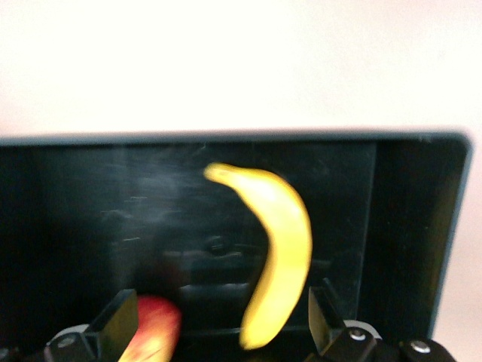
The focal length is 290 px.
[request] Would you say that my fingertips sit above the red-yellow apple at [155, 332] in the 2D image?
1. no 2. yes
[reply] 2.
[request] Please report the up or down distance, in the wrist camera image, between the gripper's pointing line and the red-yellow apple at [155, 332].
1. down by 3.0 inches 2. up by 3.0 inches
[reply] 1.
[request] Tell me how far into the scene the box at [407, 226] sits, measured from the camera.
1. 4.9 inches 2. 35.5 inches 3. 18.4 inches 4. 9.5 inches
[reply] 4.
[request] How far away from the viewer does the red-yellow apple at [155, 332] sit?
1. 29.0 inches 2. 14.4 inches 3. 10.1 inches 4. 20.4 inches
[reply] 3.
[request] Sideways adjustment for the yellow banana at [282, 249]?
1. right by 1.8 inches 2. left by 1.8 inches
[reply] 1.
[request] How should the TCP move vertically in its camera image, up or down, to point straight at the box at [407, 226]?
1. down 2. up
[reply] 2.
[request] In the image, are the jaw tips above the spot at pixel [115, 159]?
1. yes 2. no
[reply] 2.
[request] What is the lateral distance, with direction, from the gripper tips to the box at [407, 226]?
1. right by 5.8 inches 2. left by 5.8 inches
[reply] 1.
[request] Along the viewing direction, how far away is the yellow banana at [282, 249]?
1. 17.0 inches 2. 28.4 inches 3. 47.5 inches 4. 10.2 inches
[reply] 4.
